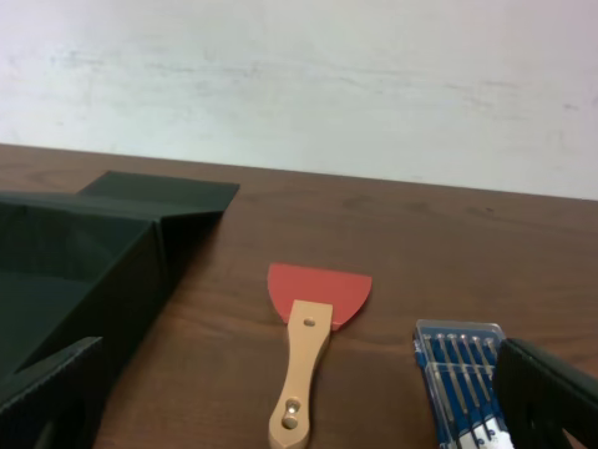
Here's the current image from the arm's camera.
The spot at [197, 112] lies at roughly 59 cm from the camera.
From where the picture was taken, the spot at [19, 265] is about 37 cm away.
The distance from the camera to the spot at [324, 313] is 33 cm.
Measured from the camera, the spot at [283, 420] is 25 cm away.
